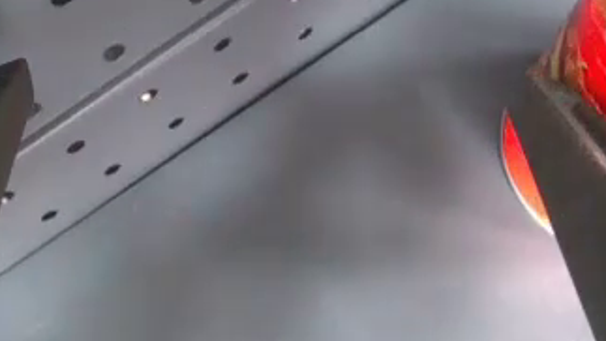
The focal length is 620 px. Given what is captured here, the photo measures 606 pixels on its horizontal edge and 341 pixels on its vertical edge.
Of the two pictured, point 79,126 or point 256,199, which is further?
point 256,199

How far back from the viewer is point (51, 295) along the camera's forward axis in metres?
0.196

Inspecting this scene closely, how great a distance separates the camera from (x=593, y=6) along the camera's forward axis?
0.349ft

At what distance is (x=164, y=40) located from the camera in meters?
0.151

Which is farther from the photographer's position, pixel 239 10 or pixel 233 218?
pixel 233 218

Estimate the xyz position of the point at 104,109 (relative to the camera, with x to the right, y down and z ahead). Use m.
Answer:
(-0.053, -0.016, 0.159)

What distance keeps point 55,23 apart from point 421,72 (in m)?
0.120

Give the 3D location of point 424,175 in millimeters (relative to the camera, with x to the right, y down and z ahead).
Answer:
(36, 1, 194)

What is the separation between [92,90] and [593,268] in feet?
0.375

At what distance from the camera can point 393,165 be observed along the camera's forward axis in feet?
0.643

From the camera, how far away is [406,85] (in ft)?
0.665

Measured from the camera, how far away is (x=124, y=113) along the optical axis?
0.167 m

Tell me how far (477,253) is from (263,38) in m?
0.088

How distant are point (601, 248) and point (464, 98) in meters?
0.101

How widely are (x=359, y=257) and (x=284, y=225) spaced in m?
0.024

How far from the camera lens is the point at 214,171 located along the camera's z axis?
0.661 ft

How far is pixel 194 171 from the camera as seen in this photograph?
202mm

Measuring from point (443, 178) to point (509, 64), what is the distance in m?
0.043

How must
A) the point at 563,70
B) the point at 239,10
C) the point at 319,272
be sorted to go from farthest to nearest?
the point at 319,272
the point at 239,10
the point at 563,70

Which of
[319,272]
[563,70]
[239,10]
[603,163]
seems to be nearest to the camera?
[603,163]

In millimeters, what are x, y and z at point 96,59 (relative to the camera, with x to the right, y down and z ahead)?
(-49, -27, 141)

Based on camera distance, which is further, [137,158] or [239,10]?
[137,158]

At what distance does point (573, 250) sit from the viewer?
0.114 meters
